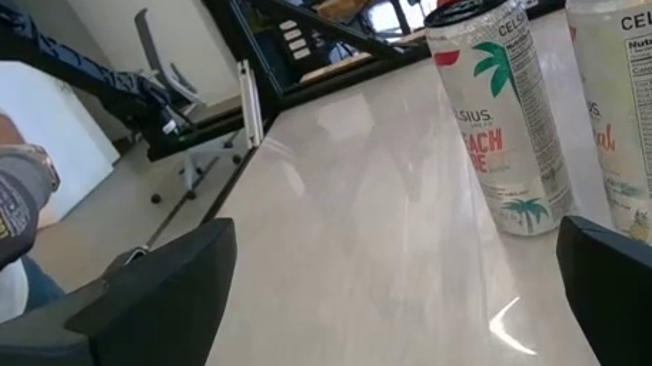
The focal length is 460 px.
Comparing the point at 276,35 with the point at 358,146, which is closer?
the point at 358,146

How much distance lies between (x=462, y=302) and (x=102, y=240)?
2889mm

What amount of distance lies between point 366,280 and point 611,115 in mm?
214

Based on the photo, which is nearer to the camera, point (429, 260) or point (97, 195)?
point (429, 260)

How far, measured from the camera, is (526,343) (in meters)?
0.26

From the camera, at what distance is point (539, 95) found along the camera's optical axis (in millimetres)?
268

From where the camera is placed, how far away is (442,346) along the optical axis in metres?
0.28

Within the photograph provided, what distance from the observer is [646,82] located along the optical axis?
19.9cm

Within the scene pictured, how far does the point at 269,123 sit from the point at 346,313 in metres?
0.52

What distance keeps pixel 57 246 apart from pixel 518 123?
3367 millimetres

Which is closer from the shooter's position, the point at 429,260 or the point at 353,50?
the point at 429,260

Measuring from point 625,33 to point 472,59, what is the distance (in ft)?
0.26

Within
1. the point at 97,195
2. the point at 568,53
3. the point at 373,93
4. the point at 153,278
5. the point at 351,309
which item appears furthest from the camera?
the point at 97,195

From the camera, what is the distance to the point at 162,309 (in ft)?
0.26

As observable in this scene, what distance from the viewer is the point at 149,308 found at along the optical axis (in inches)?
2.92

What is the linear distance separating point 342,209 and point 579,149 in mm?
227

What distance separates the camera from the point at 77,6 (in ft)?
12.64

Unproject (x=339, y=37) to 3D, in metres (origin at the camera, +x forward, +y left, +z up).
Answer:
(0.728, -0.023, 0.230)

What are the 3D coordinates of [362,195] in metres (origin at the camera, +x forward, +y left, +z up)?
(0.476, -0.038, -0.012)

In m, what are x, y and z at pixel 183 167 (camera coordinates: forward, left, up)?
(3.294, 0.973, 0.107)

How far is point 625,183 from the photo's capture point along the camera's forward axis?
0.24m

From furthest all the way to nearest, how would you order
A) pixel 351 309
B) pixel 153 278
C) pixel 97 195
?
pixel 97 195
pixel 351 309
pixel 153 278

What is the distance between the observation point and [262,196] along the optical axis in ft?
1.91
